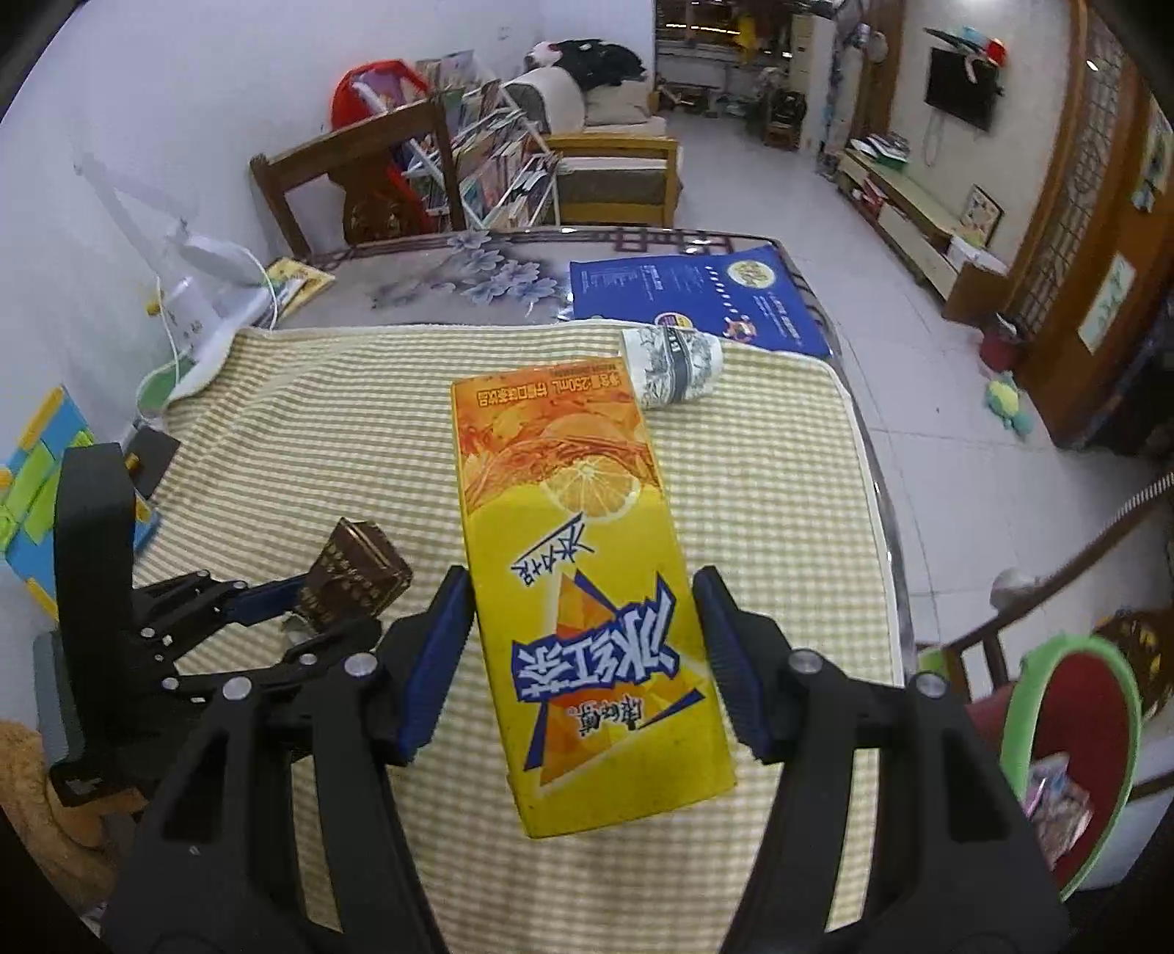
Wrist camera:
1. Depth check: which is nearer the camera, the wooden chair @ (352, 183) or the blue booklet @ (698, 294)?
the blue booklet
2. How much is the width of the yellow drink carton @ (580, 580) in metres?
~0.056 m
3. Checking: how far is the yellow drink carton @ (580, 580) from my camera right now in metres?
~0.113 m
